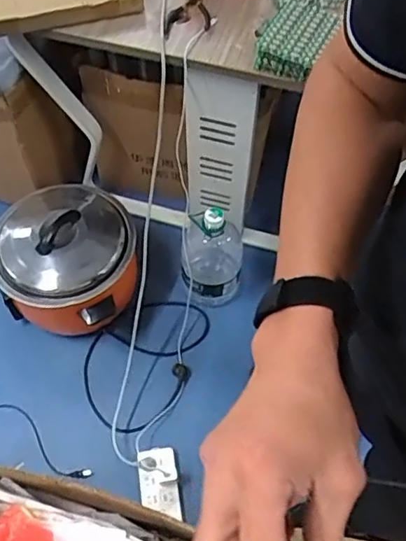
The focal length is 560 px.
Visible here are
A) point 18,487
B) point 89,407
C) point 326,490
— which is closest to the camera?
point 326,490

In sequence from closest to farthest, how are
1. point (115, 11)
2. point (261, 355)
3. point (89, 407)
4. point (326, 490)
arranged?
point (326, 490)
point (261, 355)
point (115, 11)
point (89, 407)

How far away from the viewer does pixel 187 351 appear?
1629mm

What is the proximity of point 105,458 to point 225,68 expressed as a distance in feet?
3.323

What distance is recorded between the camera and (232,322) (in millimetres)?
1693

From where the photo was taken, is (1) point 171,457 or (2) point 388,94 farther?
(1) point 171,457

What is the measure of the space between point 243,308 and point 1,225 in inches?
29.75

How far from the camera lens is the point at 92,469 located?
144.2 cm

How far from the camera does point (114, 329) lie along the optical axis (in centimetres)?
162.9

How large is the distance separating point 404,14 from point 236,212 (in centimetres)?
129.0

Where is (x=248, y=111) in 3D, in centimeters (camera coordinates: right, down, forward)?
(10.4, -36.7, 128.3)

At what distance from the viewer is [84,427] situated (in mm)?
1550

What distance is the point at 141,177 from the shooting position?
5.983ft

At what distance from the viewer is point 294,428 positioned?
30.5 centimetres

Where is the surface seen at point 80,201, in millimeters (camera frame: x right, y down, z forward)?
(-356, -202, 1611)

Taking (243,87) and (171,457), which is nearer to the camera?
(243,87)

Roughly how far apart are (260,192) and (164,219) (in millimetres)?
330

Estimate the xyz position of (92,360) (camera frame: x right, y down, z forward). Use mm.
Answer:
(-313, 255, 1573)

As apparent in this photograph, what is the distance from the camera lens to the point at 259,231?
1878mm

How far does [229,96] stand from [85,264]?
55.8cm

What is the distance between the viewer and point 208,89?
122.6cm

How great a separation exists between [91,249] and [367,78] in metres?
1.154
